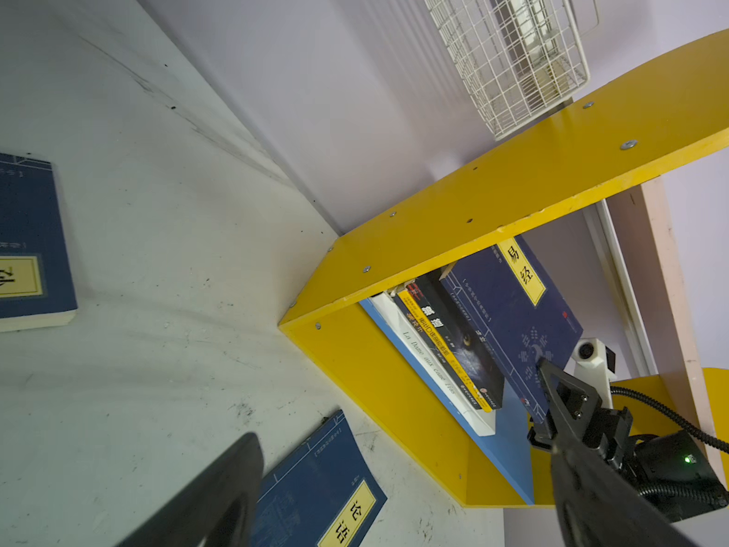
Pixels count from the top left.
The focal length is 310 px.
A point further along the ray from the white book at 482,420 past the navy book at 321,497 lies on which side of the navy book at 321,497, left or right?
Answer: left
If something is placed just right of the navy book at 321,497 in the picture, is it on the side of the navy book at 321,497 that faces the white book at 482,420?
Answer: yes
